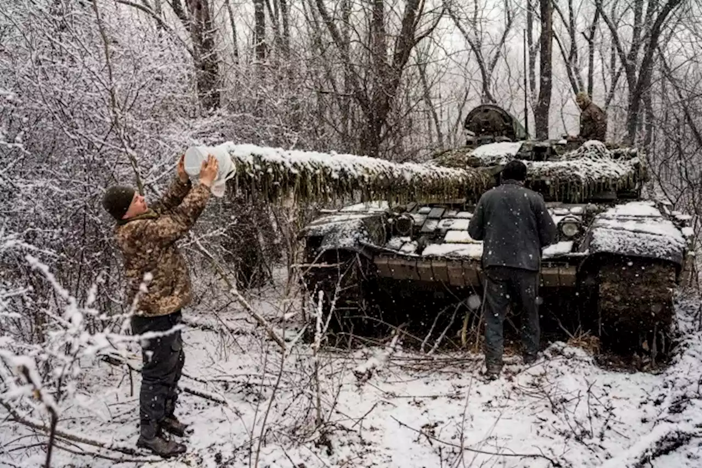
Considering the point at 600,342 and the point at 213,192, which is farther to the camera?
the point at 600,342

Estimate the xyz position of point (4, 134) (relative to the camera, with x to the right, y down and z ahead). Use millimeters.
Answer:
(-2800, -806, 4887)

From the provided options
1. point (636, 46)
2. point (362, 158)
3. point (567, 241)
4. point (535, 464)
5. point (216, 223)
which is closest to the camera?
point (535, 464)

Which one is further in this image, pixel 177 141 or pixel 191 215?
pixel 177 141

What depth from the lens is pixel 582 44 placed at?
35.7 meters

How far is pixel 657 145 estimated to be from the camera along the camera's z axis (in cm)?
2525

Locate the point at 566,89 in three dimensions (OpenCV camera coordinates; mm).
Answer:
(13736, -9181, 38531)

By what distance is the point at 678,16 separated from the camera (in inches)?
626

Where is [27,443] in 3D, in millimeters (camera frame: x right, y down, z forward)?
(-2222, 1440, 4160)

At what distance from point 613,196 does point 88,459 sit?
5815mm

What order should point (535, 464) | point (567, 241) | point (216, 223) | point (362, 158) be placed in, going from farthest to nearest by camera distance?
point (216, 223), point (567, 241), point (362, 158), point (535, 464)

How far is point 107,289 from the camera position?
551cm

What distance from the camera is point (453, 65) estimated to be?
30.7 m

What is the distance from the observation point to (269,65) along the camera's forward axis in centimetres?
1032

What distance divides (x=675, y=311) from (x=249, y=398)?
190 inches

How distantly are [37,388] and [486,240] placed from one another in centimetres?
409

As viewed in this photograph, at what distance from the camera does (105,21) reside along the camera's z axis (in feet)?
21.0

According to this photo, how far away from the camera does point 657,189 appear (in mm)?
18969

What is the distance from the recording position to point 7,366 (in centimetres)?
385

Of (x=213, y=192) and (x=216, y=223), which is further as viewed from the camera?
(x=216, y=223)

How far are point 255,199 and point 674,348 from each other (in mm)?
3965

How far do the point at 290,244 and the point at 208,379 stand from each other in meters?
2.09

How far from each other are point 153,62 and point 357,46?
705cm
